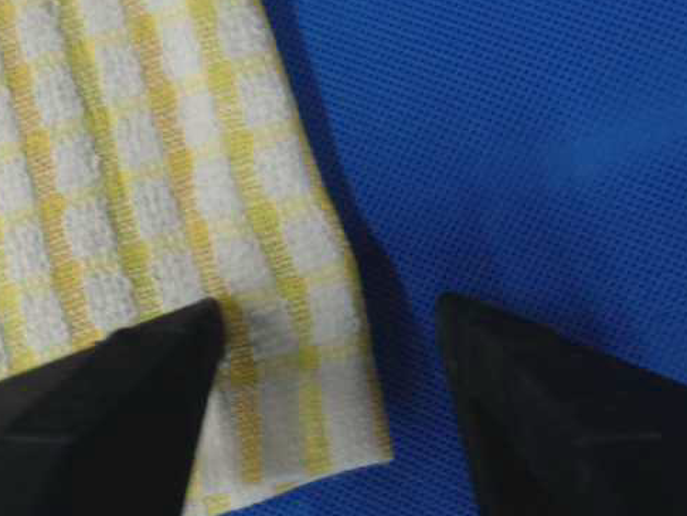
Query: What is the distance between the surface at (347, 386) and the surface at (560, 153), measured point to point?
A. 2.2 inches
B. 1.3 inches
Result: A. 2.2 inches
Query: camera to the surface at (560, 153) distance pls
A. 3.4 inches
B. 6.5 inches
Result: B. 6.5 inches
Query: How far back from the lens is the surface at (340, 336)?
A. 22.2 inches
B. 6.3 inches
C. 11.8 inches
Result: B. 6.3 inches
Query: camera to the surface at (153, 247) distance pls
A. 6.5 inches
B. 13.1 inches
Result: A. 6.5 inches
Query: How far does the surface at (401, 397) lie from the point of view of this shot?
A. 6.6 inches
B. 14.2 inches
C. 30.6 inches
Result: A. 6.6 inches
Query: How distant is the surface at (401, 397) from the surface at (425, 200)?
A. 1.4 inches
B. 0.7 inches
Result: A. 1.4 inches
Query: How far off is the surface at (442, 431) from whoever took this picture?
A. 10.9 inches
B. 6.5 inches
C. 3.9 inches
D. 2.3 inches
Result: B. 6.5 inches
